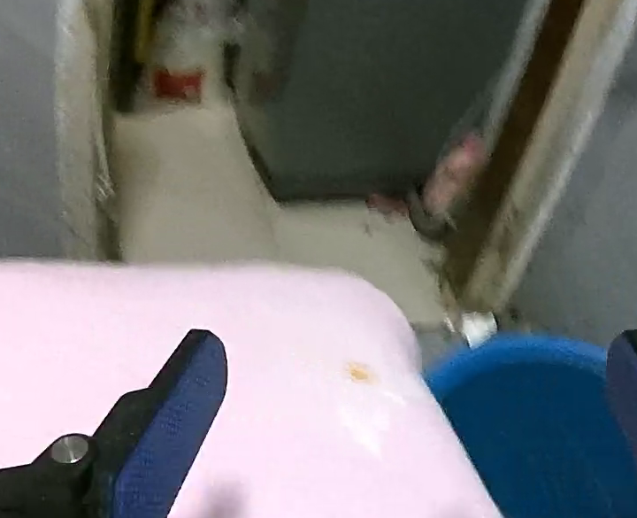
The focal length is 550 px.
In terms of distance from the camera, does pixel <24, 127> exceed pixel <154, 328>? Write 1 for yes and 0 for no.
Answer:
1
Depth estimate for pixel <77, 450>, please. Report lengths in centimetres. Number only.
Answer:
7.8
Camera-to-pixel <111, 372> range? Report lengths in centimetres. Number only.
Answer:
24.5
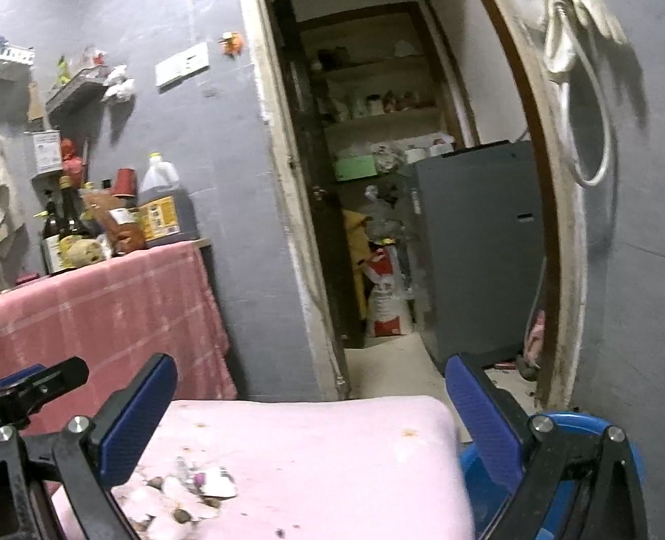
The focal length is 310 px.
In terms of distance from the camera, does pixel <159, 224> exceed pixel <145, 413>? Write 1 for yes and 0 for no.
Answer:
1
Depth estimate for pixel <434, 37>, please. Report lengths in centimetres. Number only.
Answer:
151.4
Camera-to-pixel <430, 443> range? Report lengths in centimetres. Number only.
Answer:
27.5
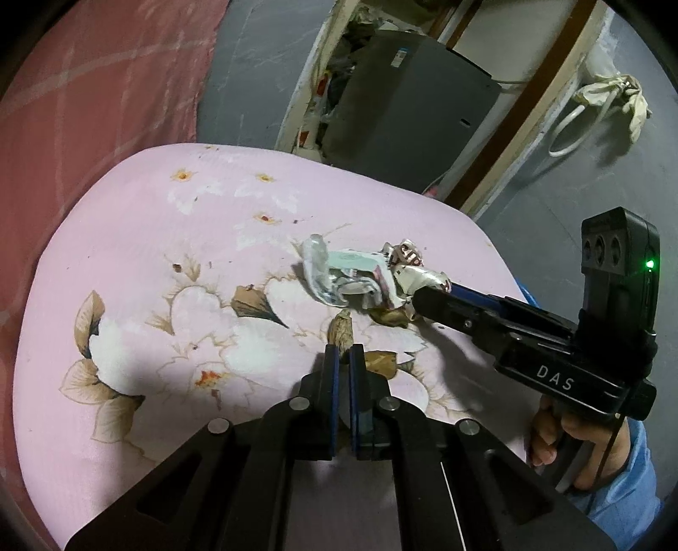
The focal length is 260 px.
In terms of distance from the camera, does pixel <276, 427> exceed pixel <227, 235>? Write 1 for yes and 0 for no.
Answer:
0
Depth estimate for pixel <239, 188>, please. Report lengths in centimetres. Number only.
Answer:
17.4
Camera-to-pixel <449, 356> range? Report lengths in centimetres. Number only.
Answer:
15.3
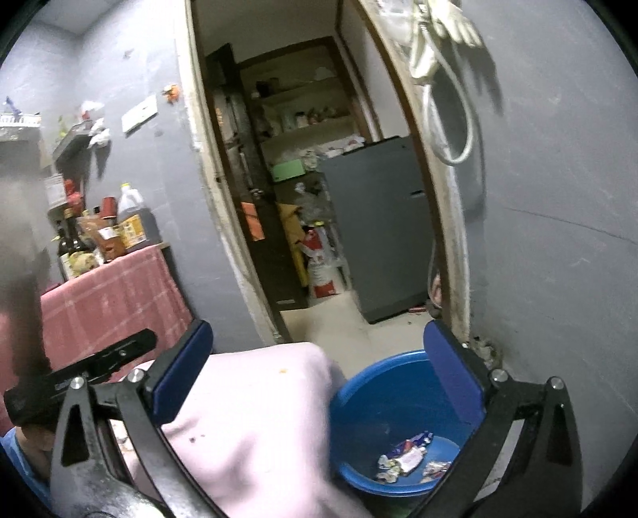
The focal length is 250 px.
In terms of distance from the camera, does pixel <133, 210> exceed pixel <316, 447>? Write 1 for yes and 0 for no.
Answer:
1
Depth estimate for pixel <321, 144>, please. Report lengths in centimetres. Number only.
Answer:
186.2
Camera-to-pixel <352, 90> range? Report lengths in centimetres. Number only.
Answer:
163.4
